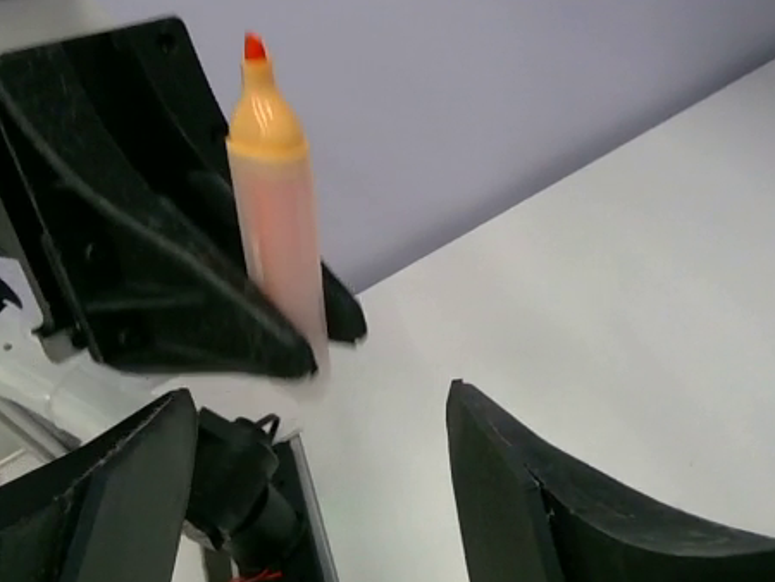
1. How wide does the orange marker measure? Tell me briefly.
Around 20 mm, I'd say.
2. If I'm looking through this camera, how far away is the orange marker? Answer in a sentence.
That's 162 mm.
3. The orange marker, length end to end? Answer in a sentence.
It's 74 mm long.
